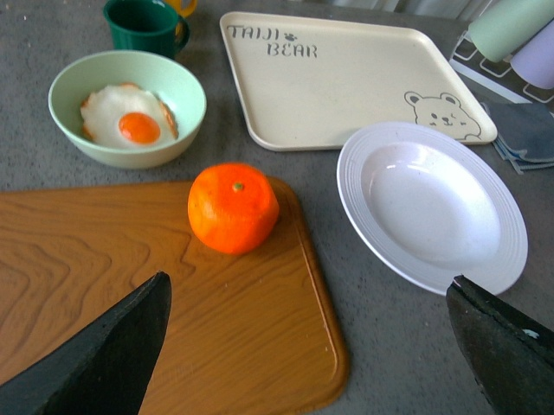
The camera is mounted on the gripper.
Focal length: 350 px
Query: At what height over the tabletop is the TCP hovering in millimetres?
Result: 182 millimetres
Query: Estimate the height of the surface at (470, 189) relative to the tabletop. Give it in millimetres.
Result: 20 millimetres
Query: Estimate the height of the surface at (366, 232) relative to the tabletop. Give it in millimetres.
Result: 29 millimetres
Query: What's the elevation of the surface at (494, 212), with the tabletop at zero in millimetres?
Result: 25 millimetres
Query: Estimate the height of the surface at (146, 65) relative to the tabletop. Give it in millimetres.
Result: 45 millimetres
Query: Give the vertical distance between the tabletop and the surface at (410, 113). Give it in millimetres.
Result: 0 millimetres
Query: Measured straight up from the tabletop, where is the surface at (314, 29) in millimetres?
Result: 0 millimetres
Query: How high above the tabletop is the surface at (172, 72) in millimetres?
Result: 47 millimetres
